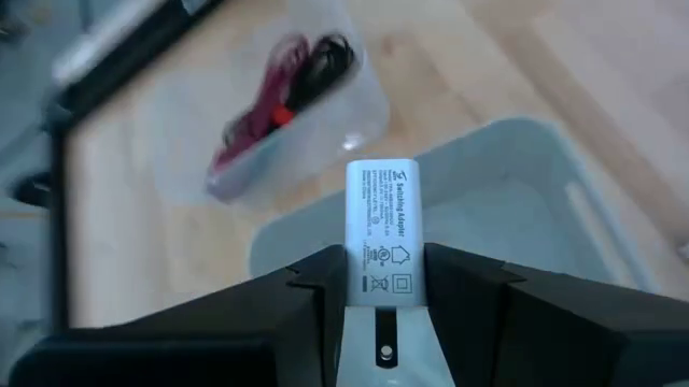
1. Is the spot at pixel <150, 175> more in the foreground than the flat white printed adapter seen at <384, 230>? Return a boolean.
False
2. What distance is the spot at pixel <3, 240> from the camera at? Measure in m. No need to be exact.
The depth is 2.05 m.
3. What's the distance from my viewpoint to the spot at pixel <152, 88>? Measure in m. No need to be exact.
Approximately 0.45 m.
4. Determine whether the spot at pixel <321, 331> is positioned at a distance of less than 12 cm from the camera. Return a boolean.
True
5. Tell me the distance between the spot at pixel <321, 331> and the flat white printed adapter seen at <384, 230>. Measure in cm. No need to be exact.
The distance is about 4 cm.
